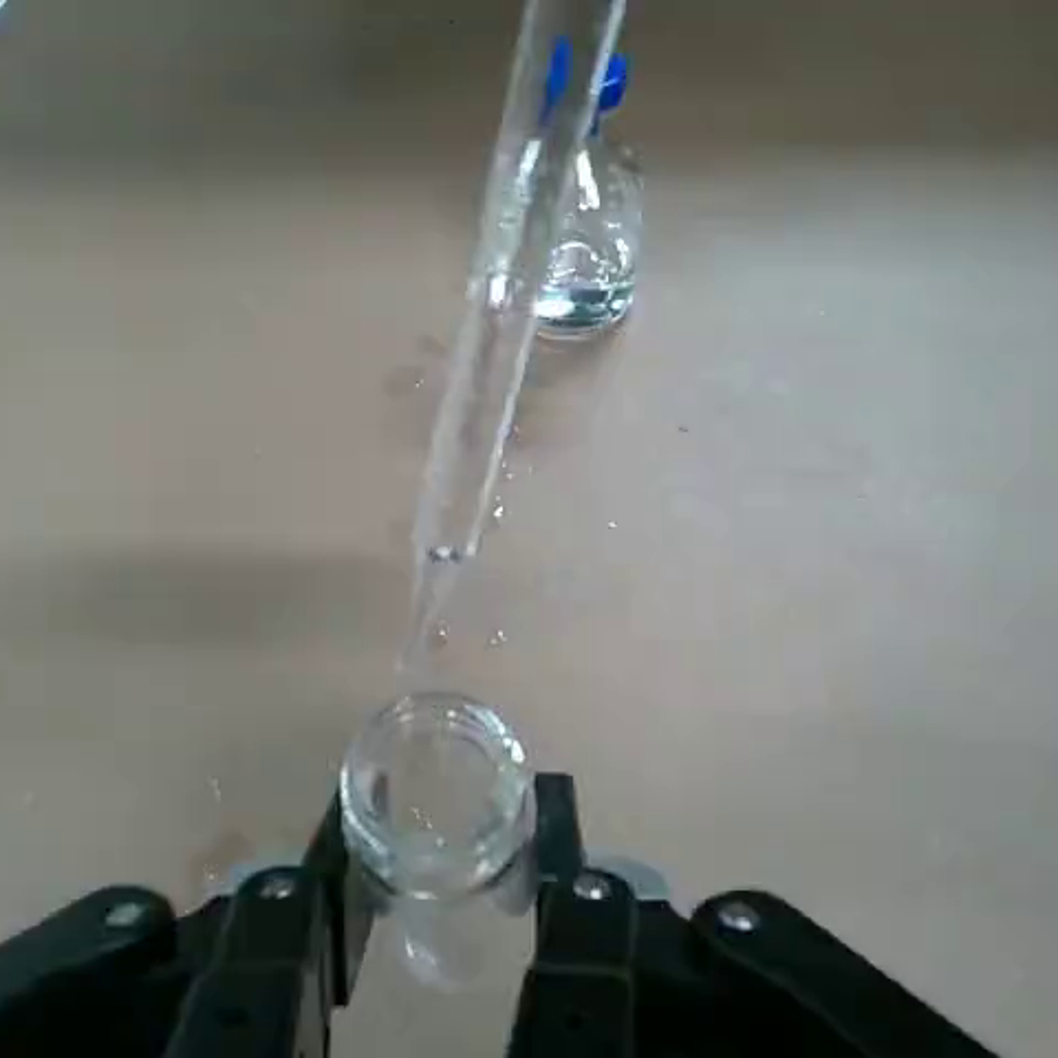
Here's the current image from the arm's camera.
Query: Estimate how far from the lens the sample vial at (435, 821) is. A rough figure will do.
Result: 13 cm
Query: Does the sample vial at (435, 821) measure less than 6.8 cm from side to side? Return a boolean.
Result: True
